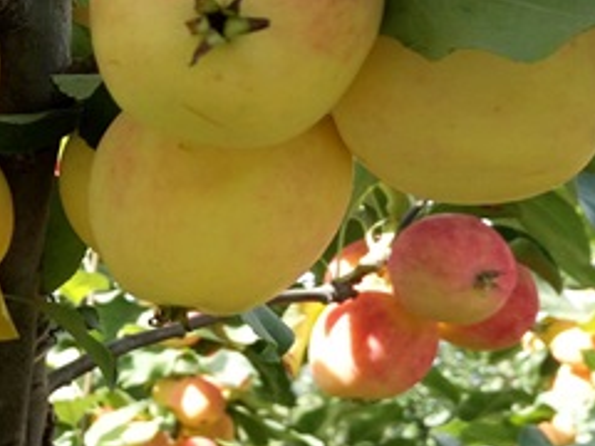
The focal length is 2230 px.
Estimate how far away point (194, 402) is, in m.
0.993
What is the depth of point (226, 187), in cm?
37.6
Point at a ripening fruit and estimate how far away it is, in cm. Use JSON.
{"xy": [487, 117], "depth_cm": 36.4}
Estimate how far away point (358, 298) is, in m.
0.761
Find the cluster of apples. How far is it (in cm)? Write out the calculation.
Position in the image: (417, 306)
Edge pixels: (306, 360), (514, 256)
Size in the image = sqrt((514 - 306)^2 + (360 - 256)^2) = 233 px
Real size ≈ 7.9 cm
Depth = focal length * real size / size in the image = 2230 * 7.9 / 233 = 75.6 cm
